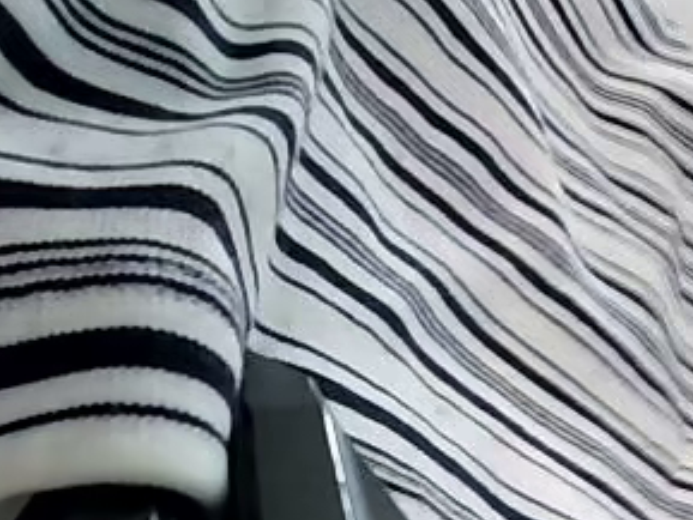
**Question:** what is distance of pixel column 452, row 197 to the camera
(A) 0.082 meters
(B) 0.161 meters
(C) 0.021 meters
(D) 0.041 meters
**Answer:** (B)

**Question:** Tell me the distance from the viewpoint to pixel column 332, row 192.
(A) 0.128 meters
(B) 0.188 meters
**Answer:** (A)

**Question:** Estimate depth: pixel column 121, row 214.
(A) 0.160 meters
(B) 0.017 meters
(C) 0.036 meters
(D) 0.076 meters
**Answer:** (D)

